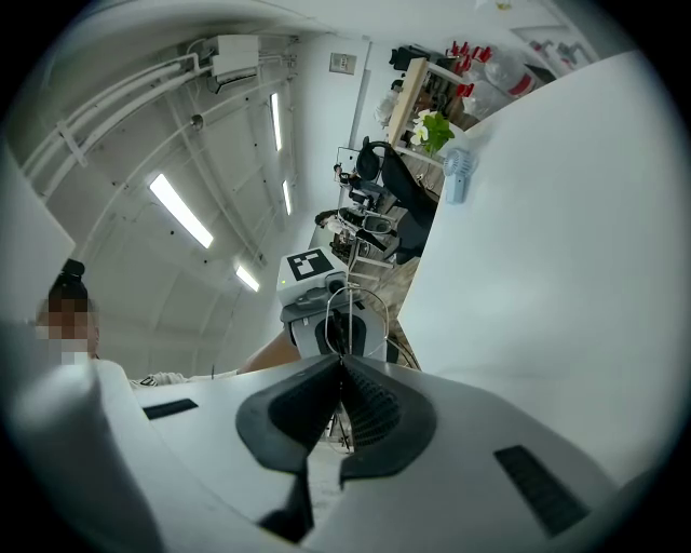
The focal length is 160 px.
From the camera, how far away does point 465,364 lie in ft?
0.715

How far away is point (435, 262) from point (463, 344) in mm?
197

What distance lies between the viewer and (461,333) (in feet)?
0.814

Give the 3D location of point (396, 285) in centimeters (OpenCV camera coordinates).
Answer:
(66.2, 11.3, 197.4)

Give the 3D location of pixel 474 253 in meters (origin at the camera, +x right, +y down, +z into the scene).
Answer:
(0.239, -0.043, 0.250)

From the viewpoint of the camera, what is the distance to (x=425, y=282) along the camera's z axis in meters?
0.389

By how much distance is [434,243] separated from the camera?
0.377 m

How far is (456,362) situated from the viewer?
0.785 feet

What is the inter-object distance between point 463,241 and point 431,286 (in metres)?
0.131

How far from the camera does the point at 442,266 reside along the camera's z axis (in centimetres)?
33.8

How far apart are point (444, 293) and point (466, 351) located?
0.131 metres

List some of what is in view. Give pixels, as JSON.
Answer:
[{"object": "glasses", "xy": [342, 314]}]

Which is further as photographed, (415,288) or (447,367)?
(415,288)

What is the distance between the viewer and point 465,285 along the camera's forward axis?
26.2cm

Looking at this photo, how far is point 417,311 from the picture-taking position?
1.323ft

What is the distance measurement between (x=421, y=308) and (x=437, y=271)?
0.102 metres

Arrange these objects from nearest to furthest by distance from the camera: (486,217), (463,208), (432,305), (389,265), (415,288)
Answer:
(486,217) → (463,208) → (432,305) → (415,288) → (389,265)

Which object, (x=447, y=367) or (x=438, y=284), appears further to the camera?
(x=438, y=284)
